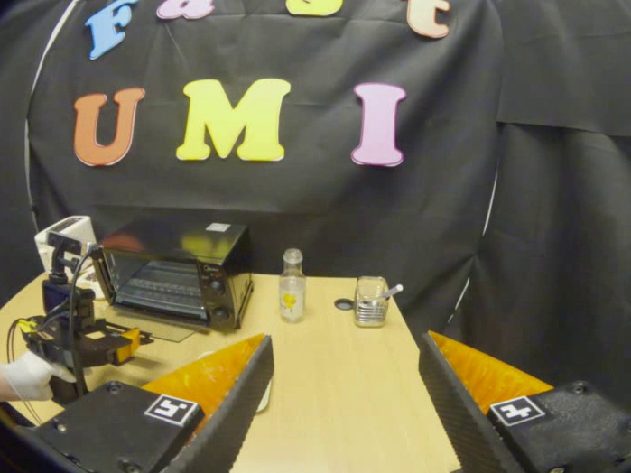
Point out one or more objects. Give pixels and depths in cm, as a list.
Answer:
- oven [180, 271]: 71.8 cm
- wooden table [342, 420]: 39.0 cm

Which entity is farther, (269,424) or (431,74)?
(431,74)

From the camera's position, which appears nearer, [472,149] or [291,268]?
[291,268]

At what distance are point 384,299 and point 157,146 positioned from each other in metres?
0.856

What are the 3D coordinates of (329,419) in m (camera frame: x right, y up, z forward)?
(0.013, -0.345, 0.392)

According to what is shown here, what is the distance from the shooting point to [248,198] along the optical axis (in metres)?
0.894

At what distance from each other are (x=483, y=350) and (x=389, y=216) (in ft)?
2.112

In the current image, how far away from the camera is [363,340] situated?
1.969ft

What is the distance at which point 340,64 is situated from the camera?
0.790m

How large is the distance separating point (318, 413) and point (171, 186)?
0.829 meters

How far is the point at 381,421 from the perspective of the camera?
382mm

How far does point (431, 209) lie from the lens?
2.961 ft

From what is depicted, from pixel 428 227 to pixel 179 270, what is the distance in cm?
78.6

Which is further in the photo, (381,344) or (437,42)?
(437,42)

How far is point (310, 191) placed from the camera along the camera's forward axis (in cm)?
88.8

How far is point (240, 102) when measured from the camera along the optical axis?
2.675 feet

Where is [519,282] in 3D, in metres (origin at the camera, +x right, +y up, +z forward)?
(0.619, -0.169, 0.718)

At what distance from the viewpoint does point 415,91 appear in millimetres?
795
